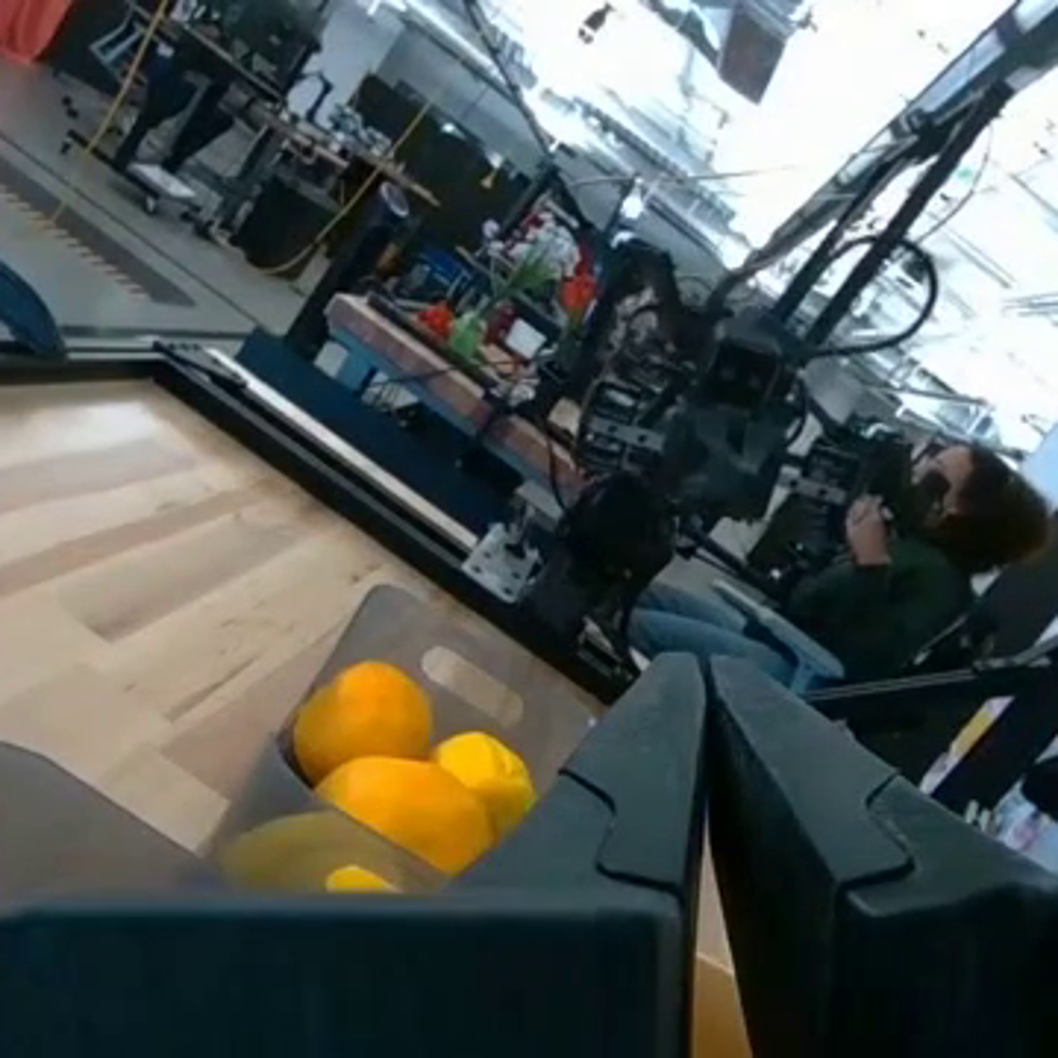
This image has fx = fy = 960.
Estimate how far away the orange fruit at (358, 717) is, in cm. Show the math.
True size ~ 6.1 cm
Edges: (292, 733), (427, 701)
Apparent size = sqrt((427 - 292)**2 + (733 - 701)**2) = 139 px
Distance from the camera = focal length * true size / apparent size = 960 * 6.1 / 139 = 42.1 cm
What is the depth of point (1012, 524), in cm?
215.8
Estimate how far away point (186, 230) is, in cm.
533.4
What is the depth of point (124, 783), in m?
0.360
